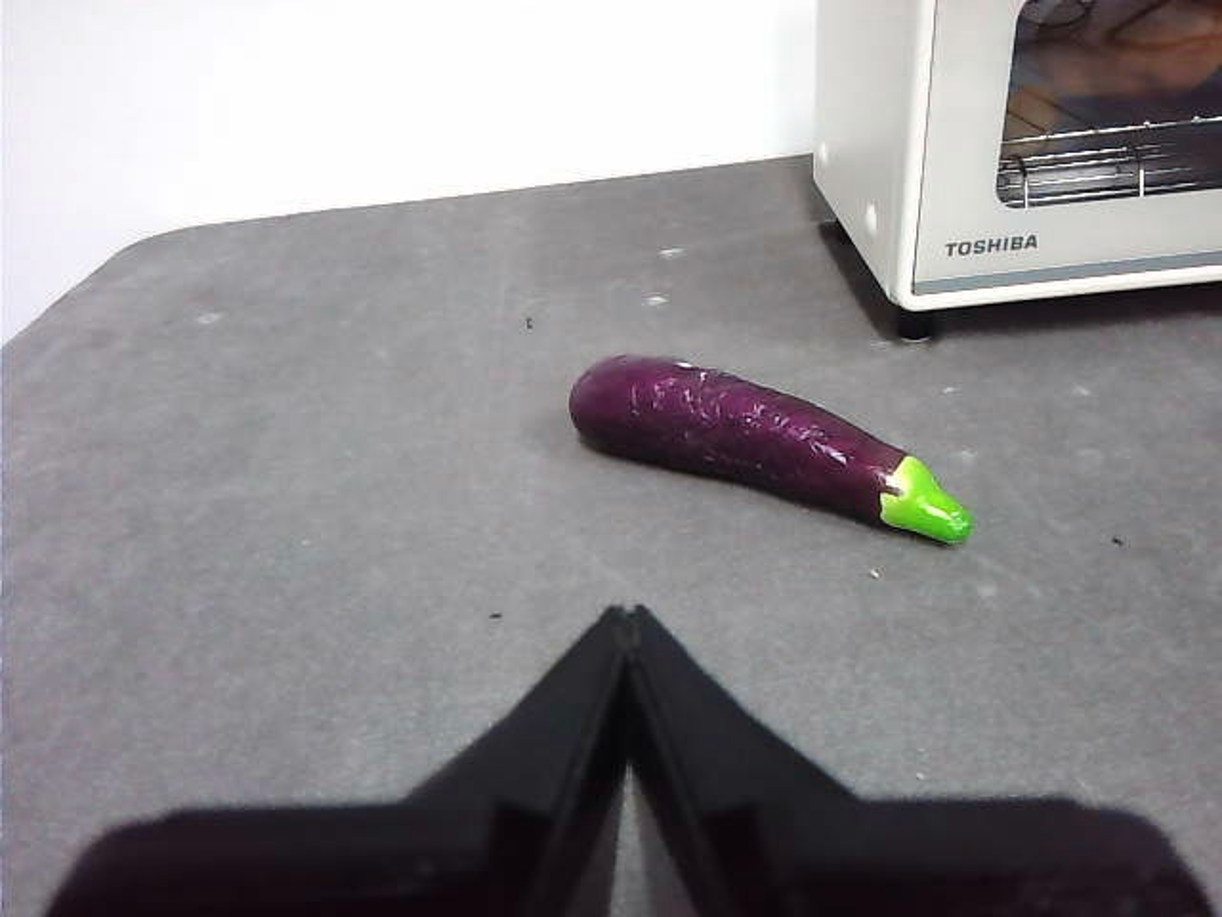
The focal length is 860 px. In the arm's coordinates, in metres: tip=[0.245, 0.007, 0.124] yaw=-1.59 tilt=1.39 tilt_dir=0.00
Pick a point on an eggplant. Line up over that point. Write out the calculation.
Eggplant: at (669, 411)
Going straight down, the gripper lands: below the picture
Error right in the picture ≈ 0.010 m
Error up in the picture ≈ 0.219 m
Picture right, in the arm's axes = (cos(yaw), sin(yaw)) = (cos(-1.59), sin(-1.59)) = (-0.019, -1.000)
Picture up, in the arm's axes = (-sin(yaw), cos(yaw)) = (1.000, -0.019)
Move = error right × picture right + error up × picture up = 0.010 × (-0.019, -1.000) + 0.219 × (1.000, -0.019) = (0.219, -0.014) m
Goal = tip + move = (0.245, 0.007) + (0.219, -0.014) = (0.464, -0.007) m
Distance to move = √(0.219² + (-0.014)²) = 0.219 m
Already lined up (within 0.02 m)? 0.219 ≥ 0.02, so no
